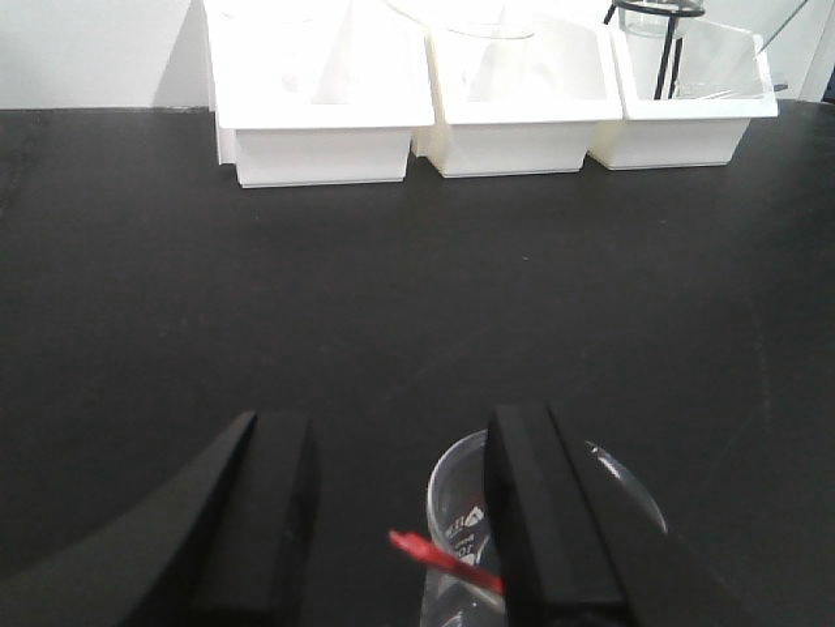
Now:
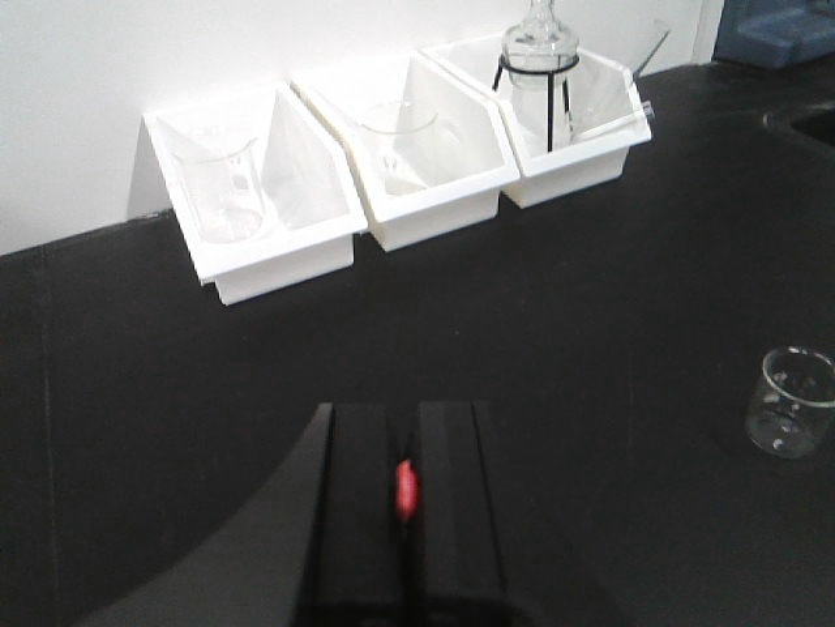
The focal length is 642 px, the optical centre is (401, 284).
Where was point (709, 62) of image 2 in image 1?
[818, 101]
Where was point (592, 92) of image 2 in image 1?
[710, 63]
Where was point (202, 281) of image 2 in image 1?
[222, 160]
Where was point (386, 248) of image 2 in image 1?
[445, 174]
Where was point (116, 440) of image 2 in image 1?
[63, 280]
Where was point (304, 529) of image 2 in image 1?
on the gripper
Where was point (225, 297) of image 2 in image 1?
[243, 176]
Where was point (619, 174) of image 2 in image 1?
[727, 160]
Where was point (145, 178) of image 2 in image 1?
[183, 62]
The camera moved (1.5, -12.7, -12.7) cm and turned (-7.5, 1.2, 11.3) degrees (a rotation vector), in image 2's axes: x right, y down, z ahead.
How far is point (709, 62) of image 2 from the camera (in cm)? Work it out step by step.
In image 1: (818, 101)
Lens distortion: small
Corrected for the turn = (818, 101) rotated by (7.5, -1.2, -11.3) degrees = (768, -73)
Parallax in y = -73 - 62 = -135 px
Pixels from centre = -73 - 284 = -357 px
Depth = (focal length * move down - pixels from centre * move ahead) / parallax = (642 * (-12.7) - (-357) * (-12.7)) / (-135) = (-8153.4 - 4533.9) / (-135) = -12687.3 / (-135) = 94.0 cm
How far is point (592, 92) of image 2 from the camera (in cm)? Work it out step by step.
In image 1: (710, 63)
Lens distortion: small
Corrected for the turn = (710, 63) rotated by (7.5, -1.2, -11.3) degrees = (652, -92)
Parallax in y = -92 - 92 = -184 px
Pixels from centre = -92 - 284 = -376 px
Depth = (focal length * move down - pixels from centre * move ahead) / parallax = (642 * (-12.7) - (-376) * (-12.7)) / (-184) = (-8153.4 - 4775.2) / (-184) = -12928.6 / (-184) = 70.3 cm
